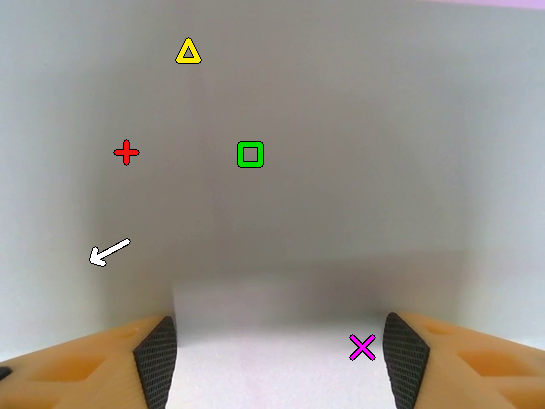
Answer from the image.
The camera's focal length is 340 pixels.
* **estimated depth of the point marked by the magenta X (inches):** 3.9
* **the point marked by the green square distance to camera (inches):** 3.3
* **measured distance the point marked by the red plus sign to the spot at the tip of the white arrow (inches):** 1.3
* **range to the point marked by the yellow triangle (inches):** 3.1
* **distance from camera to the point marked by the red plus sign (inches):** 3.3
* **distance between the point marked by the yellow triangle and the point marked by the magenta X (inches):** 3.6
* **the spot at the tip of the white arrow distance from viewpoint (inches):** 3.6
